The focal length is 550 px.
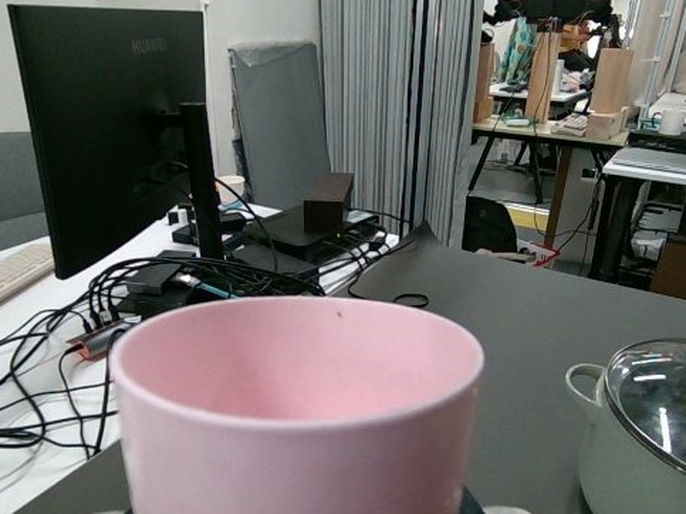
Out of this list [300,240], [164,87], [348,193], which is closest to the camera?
[164,87]

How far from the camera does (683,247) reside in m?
2.355

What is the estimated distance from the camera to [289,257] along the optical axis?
1072 mm

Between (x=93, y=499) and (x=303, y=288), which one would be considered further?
(x=303, y=288)

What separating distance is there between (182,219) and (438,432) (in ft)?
4.382

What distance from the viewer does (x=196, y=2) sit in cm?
208.4

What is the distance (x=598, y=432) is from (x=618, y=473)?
0.044 m

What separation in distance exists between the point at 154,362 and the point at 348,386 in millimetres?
50

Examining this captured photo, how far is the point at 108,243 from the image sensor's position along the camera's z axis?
79.6cm

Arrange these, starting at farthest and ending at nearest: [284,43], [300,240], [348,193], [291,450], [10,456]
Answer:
[284,43], [348,193], [300,240], [10,456], [291,450]

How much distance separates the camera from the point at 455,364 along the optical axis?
11.8cm

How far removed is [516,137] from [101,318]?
205.4 cm

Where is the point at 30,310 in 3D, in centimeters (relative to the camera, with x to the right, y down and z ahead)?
(-53.2, 9.1, 93.3)

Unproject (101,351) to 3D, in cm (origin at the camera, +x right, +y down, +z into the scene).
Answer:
(-35.3, 13.9, 79.8)

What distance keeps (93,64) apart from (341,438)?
767 millimetres

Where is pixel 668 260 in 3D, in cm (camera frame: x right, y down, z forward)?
(143.4, 1.7, 239.5)

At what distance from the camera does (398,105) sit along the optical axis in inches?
92.90

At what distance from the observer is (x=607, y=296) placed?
3.222 ft

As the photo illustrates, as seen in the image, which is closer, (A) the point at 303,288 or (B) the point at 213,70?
(A) the point at 303,288

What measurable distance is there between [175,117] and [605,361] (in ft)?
2.497

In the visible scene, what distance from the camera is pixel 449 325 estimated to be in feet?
0.402

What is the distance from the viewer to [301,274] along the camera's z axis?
0.998 m

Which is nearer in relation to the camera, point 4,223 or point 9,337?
point 9,337
